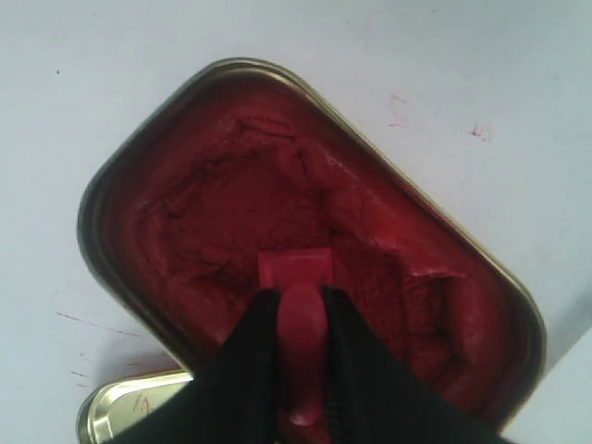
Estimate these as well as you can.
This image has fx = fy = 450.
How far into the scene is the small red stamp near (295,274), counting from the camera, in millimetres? approx. 121 mm
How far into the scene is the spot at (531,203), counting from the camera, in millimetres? approx. 193 mm
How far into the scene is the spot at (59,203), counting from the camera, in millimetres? approx. 212 mm
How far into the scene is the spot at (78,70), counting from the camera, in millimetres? approx. 203 mm
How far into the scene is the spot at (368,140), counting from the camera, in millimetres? approx. 195 mm
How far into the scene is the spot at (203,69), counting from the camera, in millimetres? approx. 195 mm
